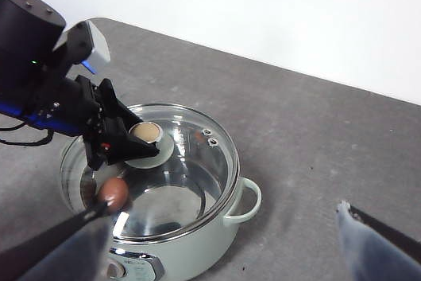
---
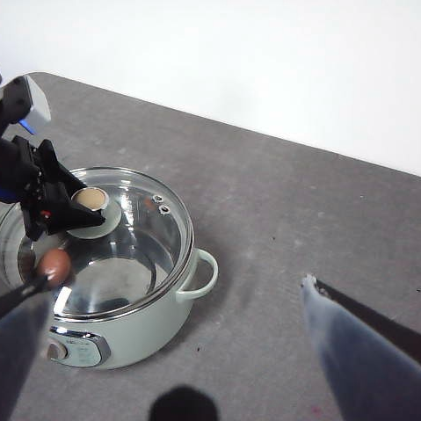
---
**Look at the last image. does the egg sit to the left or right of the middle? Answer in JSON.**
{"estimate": "left"}

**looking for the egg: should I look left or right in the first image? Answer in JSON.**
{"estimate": "left"}

